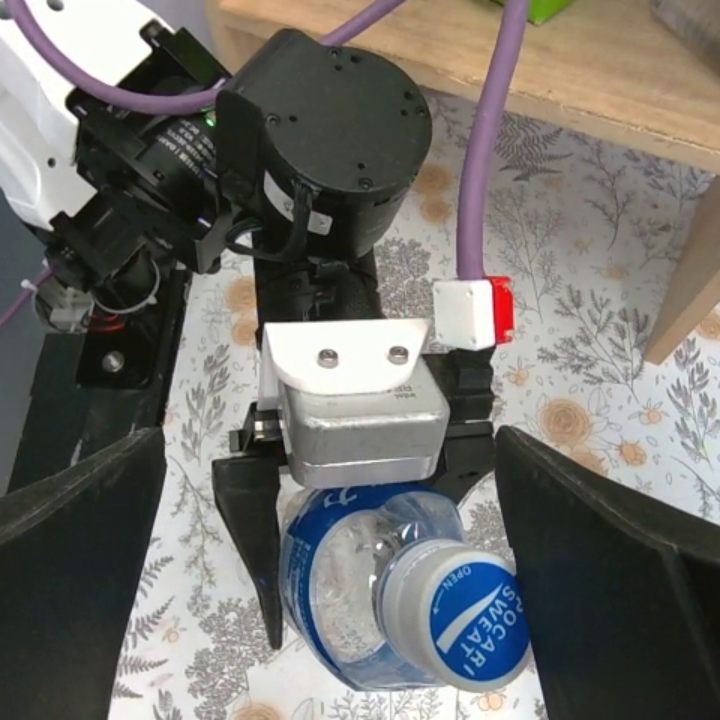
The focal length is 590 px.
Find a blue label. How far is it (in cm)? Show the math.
Pixel: (477, 621)
Opposite edges: (464, 564), (489, 680)
Apparent span = √((489 - 464)² + (680 - 564)²) = 119 px
Real span ≈ 2.4 cm
Depth = focal length · real span / apparent span = 590 · 2.4 / 119 = 11.9 cm
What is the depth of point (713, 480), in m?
0.447
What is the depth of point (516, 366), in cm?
50.1
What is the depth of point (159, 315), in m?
0.550
